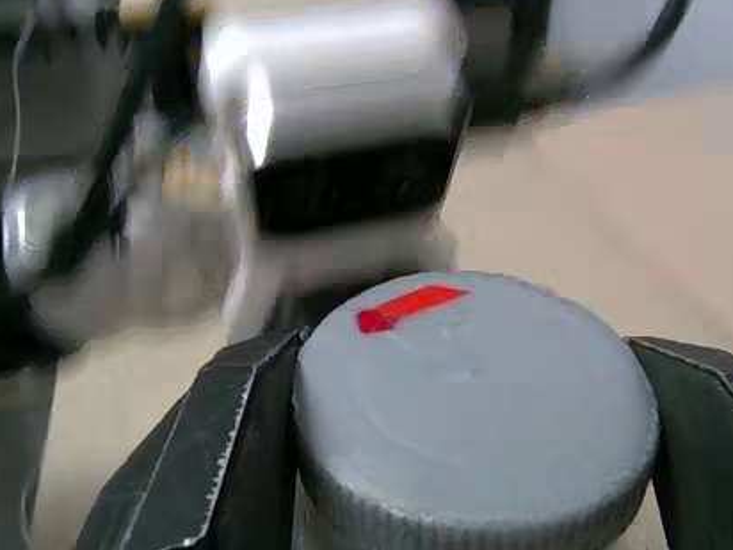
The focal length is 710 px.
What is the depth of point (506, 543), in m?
0.07
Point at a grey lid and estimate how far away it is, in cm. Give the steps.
Position in the image: (479, 438)
Edge pixels: (298, 427), (657, 427)
Size in pixels = 657 - 298 = 359 px
True size ≈ 4.3 cm
Depth = focal length · true size / size in pixels = 710 · 4.3 / 359 = 8.5 cm
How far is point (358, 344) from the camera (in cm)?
9.5
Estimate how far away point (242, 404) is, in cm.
7.6
